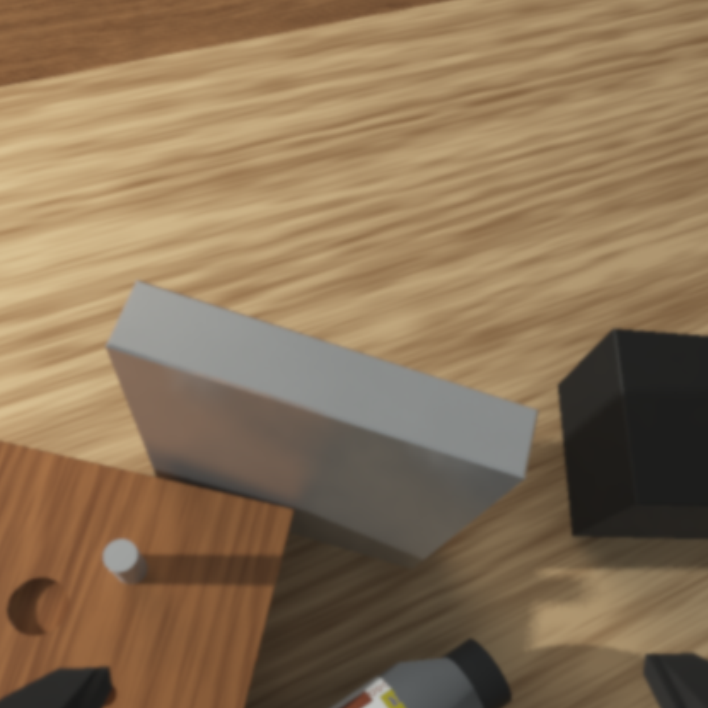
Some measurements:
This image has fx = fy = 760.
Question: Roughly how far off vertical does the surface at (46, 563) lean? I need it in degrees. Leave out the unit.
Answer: 90

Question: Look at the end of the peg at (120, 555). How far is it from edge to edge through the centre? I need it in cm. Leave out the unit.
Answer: 1.1

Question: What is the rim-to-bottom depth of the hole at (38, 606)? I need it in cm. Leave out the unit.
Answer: 0.4

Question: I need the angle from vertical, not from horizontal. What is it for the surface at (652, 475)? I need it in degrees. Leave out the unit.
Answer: 90

